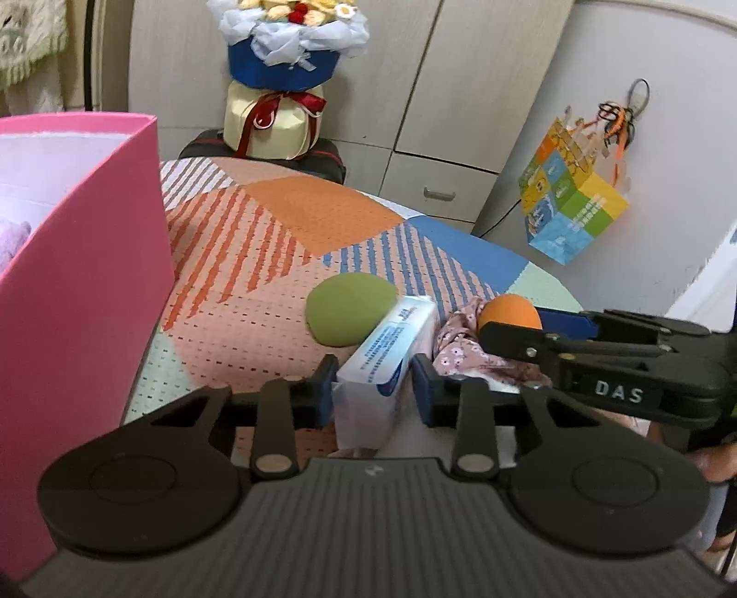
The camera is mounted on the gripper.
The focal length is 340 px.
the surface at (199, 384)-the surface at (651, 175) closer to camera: the surface at (199, 384)
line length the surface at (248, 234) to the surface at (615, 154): 65.2 cm
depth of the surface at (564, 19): 59.2 cm
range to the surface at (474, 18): 60.4 cm
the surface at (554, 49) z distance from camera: 66.2 cm
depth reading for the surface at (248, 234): 25.3 cm
